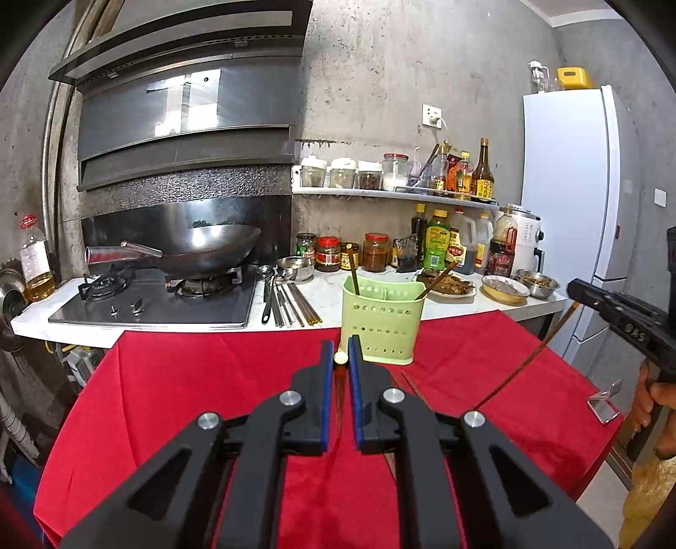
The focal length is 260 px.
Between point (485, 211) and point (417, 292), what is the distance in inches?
29.38

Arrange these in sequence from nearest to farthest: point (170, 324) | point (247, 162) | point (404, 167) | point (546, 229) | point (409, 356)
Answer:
point (409, 356) < point (170, 324) < point (247, 162) < point (404, 167) < point (546, 229)

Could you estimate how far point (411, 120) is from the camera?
81.8 centimetres

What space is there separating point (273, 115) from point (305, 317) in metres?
0.637

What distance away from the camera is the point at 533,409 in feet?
1.034

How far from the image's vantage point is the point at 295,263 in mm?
830

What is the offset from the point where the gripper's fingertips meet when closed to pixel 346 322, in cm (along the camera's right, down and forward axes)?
(1.6, 3.0, 31.4)

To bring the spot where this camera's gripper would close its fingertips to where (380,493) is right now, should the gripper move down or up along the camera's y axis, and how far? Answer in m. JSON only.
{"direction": "down", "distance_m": 0.203}

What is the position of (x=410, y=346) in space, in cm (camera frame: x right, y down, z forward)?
(13.2, 11.2, 44.4)

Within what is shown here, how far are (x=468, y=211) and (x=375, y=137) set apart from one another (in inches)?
19.05

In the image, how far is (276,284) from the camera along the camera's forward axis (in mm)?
777

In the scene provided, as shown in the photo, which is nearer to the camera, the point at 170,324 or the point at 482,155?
the point at 170,324

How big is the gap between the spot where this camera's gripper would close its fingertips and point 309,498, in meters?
0.221

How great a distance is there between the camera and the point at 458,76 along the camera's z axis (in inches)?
29.71

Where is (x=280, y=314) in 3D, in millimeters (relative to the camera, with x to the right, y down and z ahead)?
(-136, 72, 609)

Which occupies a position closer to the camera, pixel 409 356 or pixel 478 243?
pixel 409 356

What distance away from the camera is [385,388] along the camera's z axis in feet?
0.276

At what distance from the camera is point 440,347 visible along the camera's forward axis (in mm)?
501

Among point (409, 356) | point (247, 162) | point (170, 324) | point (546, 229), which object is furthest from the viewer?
point (546, 229)

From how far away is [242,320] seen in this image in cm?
55.5

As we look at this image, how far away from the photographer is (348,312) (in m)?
0.436

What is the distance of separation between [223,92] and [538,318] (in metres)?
1.426

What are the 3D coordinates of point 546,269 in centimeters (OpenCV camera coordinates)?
(94.3, -6.9, 89.4)

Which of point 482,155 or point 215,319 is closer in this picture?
point 215,319

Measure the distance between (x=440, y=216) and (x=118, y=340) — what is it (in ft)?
3.581

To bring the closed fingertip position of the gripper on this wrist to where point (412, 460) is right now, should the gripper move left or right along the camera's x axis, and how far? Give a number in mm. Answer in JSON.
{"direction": "right", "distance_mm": 19}

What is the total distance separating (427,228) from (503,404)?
747 mm
